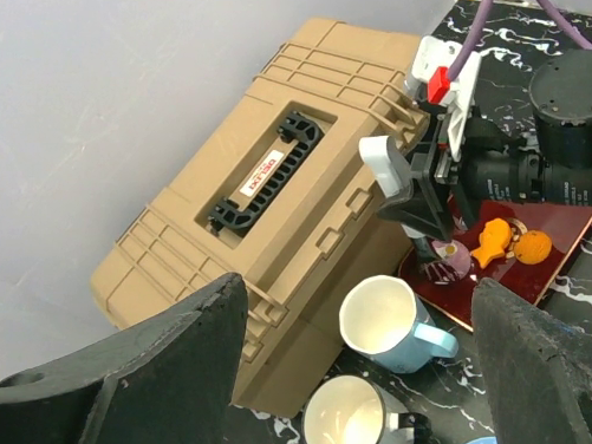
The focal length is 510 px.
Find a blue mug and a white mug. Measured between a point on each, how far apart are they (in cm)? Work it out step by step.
Blue mug: at (390, 331), depth ≈ 49.9 cm
White mug: at (358, 425), depth ≈ 47.9 cm
Offset in the image plane ≈ 9.0 cm
Depth offset = 49.9 − 47.9 = 2.0 cm
Distance = √(offset in the image plane² + depth offset²) = √(9.0² + 2.0²) = 9.2 cm
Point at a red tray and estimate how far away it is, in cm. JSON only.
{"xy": [560, 221], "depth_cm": 59.4}
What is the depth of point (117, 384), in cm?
7.4
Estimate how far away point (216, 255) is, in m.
0.484
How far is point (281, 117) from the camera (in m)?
0.565
